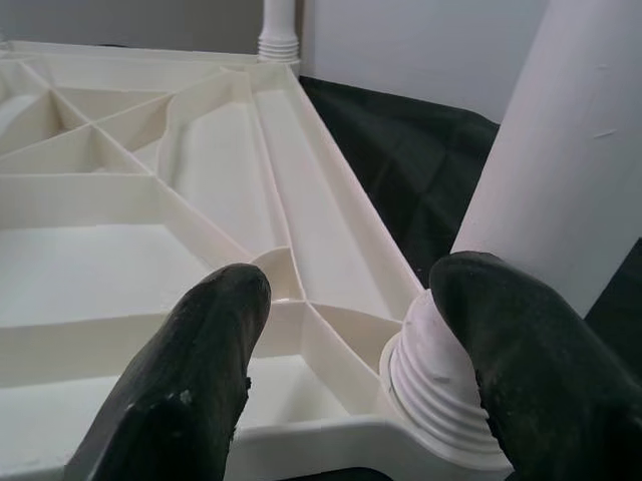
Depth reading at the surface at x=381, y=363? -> 0.123 m
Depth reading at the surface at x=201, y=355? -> 0.064 m
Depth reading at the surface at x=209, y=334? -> 0.067 m
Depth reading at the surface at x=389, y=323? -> 0.136 m
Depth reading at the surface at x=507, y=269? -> 0.079 m
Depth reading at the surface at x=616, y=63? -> 0.069 m
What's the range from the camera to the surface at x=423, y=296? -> 0.111 m
